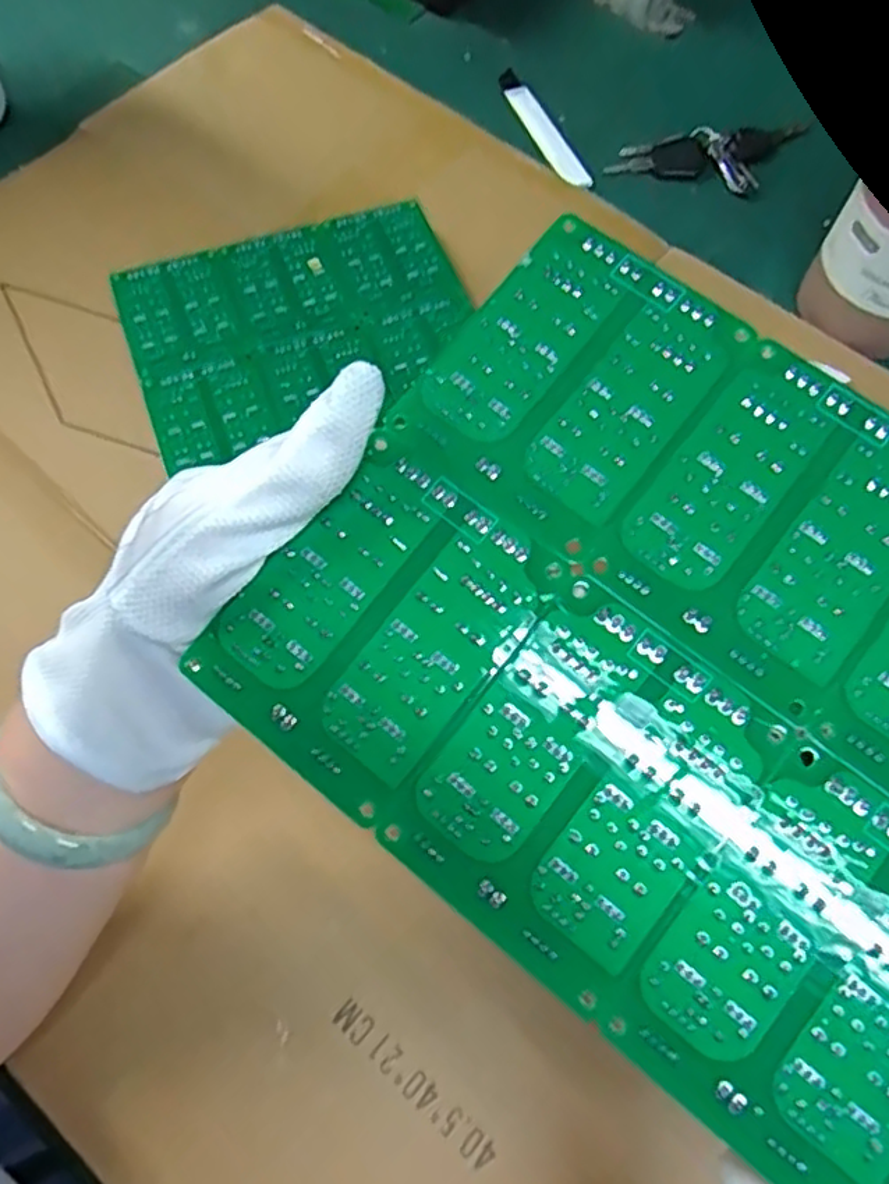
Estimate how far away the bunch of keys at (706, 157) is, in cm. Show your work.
Opposite edges: (604, 173), (810, 127)
True size ≈ 16.4 cm
Apparent size = √((810 - 604)² + (173 - 127)²) = 211 px
Focal length ≈ 780 px
Depth = focal length × true size / apparent size = 780 × 16.4 / 211 = 60.6 cm
